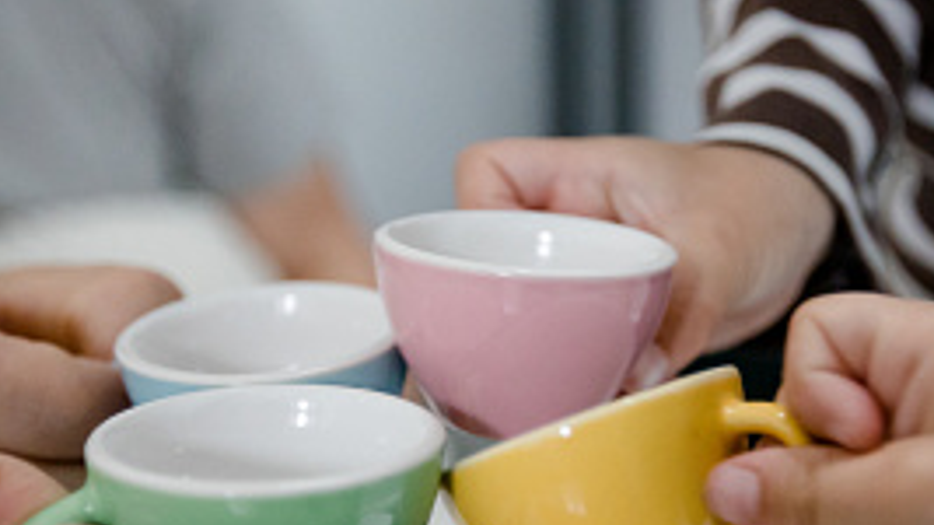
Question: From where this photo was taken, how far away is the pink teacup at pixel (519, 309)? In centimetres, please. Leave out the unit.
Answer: 31.0

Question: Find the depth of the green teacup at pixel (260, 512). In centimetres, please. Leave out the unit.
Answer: 26.5

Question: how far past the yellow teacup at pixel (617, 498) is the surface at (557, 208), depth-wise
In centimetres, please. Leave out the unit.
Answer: 9.1

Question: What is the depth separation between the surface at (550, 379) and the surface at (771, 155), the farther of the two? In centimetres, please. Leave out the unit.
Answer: 5.3

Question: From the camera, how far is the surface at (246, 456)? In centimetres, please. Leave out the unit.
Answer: 31.3

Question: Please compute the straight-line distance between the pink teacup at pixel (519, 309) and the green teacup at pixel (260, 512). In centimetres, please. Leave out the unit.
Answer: 7.4

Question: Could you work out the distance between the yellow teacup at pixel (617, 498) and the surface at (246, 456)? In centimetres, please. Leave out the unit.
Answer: 8.4

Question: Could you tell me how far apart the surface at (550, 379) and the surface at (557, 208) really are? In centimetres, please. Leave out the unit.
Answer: 7.1

